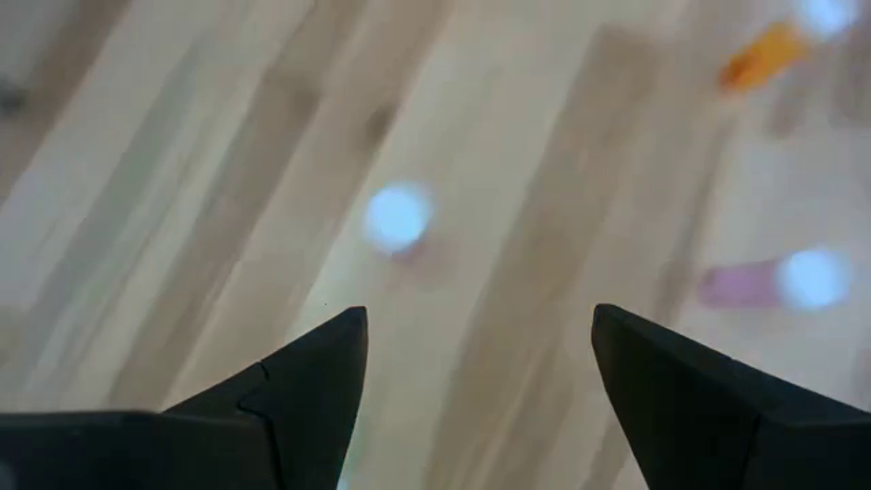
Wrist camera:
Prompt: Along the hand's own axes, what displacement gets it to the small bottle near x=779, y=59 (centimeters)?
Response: right: 17.1, up: 7.1 and forward: 15.9

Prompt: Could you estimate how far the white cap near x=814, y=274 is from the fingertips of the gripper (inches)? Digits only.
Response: 6.8

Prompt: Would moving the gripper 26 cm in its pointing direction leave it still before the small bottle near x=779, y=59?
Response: no

